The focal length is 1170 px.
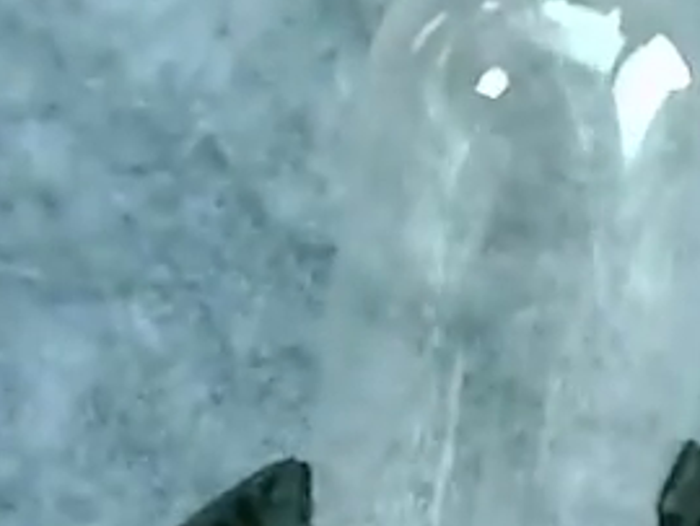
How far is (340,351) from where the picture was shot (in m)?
0.137

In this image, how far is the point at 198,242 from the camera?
0.136m

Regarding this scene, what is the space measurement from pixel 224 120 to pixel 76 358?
3.1 centimetres

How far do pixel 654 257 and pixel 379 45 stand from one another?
0.138 feet

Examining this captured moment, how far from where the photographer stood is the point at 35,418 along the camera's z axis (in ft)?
0.436

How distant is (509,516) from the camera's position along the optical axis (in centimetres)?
13.7

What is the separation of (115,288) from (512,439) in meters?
0.048

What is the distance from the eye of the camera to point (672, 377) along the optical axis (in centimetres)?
14.3

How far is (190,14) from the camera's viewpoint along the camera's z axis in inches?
5.36

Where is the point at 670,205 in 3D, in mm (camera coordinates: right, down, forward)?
(40, -7, 143)

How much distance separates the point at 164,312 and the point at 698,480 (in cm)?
6.2

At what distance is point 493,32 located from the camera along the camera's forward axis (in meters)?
0.136

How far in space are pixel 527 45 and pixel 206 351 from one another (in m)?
0.052

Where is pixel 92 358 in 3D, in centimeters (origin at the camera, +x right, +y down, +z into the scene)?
(-2.8, 1.1, 13.4)

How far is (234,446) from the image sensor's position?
0.138 metres

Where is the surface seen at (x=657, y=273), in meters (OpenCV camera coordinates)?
(0.038, 0.001, 0.141)

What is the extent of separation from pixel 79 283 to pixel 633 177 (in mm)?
65

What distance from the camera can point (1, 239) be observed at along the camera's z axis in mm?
132
